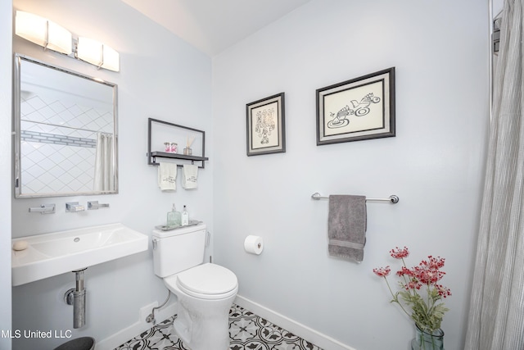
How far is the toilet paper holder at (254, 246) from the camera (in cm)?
183.4
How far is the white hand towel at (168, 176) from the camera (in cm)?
183.5
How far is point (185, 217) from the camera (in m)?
1.899
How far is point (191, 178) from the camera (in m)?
1.985
